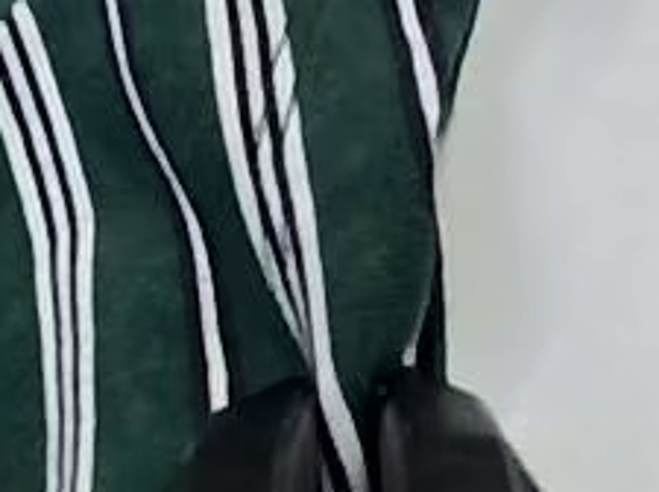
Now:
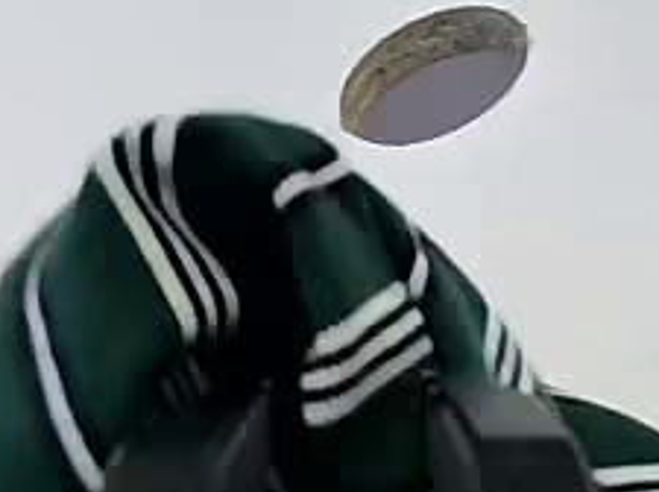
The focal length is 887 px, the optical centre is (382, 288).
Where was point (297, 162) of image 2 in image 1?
moved
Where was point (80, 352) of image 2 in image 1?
moved
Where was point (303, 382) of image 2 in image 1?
moved
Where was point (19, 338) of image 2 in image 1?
on the gripper
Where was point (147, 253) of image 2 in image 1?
moved
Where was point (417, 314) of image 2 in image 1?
moved
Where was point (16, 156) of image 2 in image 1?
out of view
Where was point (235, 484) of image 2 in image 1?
on the gripper
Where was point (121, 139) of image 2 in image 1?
out of view
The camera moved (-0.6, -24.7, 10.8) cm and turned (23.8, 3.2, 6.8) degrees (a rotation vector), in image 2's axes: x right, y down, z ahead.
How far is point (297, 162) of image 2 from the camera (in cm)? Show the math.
In image 1: it moved, so can't triangulate
Estimated depth ~ 9.9 cm
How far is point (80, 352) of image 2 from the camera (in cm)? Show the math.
In image 1: it moved, so can't triangulate
Estimated depth ~ 9.5 cm
